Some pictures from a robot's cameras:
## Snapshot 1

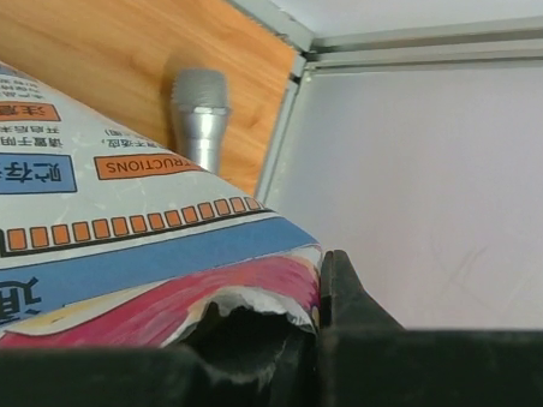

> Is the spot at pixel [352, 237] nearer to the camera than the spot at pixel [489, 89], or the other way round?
spot at pixel [489, 89]
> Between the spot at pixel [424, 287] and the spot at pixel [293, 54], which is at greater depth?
spot at pixel [293, 54]
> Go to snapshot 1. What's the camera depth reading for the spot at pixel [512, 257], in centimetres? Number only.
38.5
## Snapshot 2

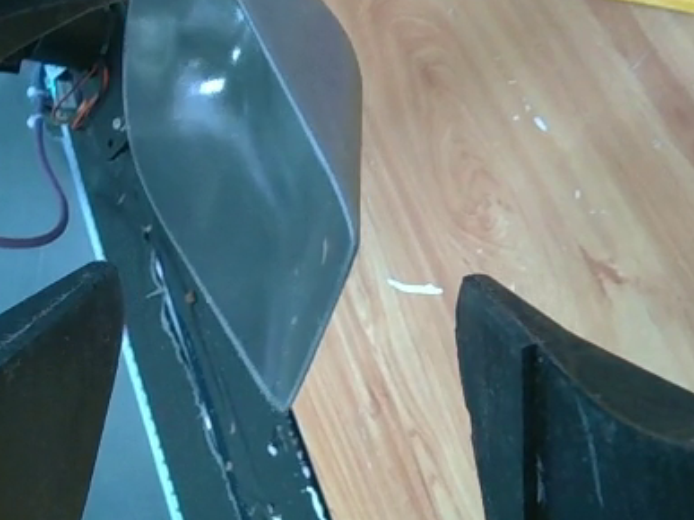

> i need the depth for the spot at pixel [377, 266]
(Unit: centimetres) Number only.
42.6
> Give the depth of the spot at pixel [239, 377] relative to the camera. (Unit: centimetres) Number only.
49.3
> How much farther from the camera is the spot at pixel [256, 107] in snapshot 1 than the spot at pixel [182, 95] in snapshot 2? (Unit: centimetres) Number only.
26.5
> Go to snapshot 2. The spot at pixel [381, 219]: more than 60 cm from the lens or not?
no
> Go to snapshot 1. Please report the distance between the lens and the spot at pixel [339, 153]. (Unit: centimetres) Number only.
53.7
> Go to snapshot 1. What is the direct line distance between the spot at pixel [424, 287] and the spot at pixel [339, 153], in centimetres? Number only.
17.4
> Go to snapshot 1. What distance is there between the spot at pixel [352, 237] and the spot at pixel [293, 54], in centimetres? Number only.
19.5
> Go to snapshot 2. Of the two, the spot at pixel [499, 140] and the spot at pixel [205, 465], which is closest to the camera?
spot at pixel [499, 140]
